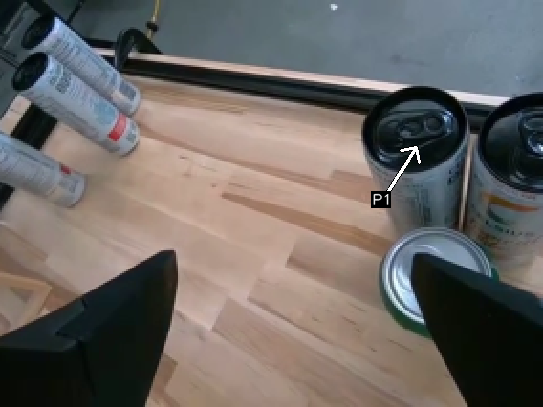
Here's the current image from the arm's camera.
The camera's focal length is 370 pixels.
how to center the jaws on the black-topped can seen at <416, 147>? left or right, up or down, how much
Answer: right by 2.6 in, up by 0.6 in
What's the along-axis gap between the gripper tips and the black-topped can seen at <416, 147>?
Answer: 3.7 in
